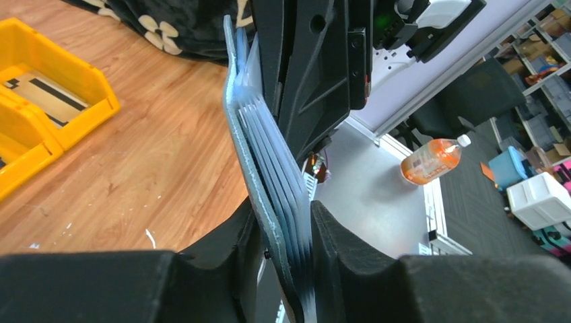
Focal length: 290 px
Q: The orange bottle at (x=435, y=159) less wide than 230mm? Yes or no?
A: Yes.
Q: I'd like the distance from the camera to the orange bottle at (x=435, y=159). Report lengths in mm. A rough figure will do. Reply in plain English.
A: 824mm from the camera.
